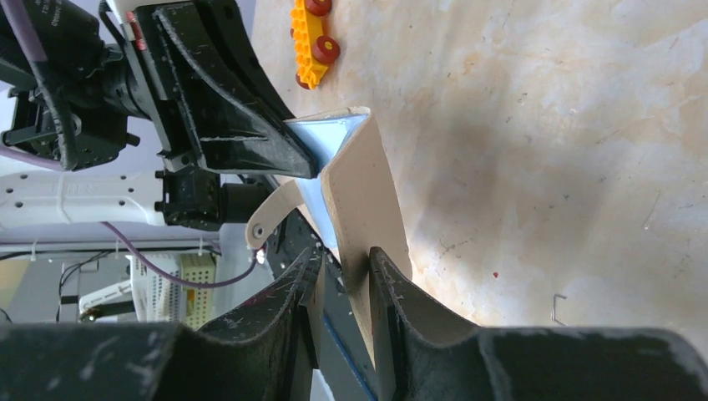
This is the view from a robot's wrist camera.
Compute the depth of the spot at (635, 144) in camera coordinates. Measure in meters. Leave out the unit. 0.150
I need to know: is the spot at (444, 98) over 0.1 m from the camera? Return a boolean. True
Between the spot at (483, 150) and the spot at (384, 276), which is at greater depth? spot at (483, 150)
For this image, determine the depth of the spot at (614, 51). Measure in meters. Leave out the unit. 0.158
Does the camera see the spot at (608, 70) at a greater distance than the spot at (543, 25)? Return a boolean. False
